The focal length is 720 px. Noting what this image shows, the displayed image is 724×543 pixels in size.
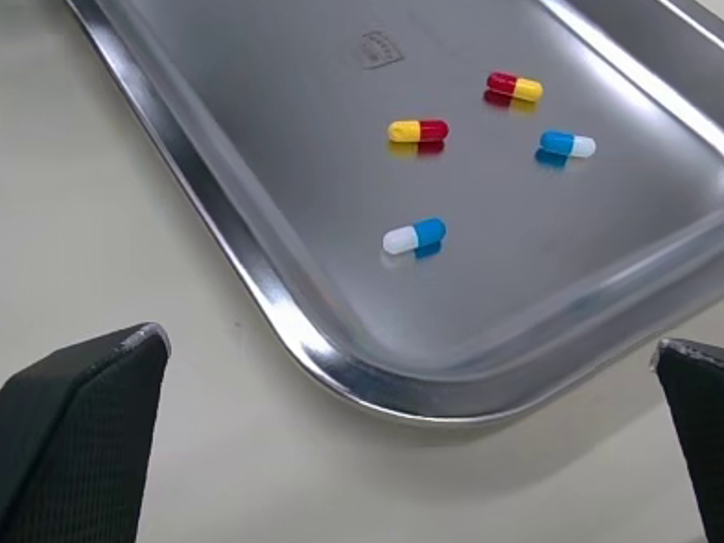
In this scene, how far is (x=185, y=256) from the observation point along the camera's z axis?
0.220 metres

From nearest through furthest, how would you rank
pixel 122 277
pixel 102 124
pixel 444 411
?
pixel 444 411
pixel 122 277
pixel 102 124

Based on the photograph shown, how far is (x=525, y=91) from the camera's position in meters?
0.268

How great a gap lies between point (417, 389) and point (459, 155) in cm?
11.0

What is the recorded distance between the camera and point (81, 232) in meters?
0.223

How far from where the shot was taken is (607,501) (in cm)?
18.0

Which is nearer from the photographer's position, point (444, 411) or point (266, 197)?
point (444, 411)

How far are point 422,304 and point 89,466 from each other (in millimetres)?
148

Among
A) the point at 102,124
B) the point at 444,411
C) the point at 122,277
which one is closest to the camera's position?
the point at 444,411

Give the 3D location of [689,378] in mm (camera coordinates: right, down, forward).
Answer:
(44, 14, 95)

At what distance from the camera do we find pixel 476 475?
0.183 metres

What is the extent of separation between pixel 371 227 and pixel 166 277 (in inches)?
2.55

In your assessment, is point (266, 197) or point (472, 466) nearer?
point (472, 466)

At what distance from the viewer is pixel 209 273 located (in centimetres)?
21.7

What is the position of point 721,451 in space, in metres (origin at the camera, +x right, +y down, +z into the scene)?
(0.044, 0.022, 0.086)

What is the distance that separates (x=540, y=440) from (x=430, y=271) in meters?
0.061

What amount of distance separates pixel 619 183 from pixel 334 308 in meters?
0.114

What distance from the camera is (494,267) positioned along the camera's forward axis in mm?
224

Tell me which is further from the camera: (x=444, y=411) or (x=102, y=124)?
(x=102, y=124)

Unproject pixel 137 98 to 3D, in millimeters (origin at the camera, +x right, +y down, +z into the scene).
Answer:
(-68, -53, 221)

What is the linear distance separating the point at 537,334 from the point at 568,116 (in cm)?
10.0

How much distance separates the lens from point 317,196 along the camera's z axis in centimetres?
23.5

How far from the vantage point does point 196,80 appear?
26.4 centimetres
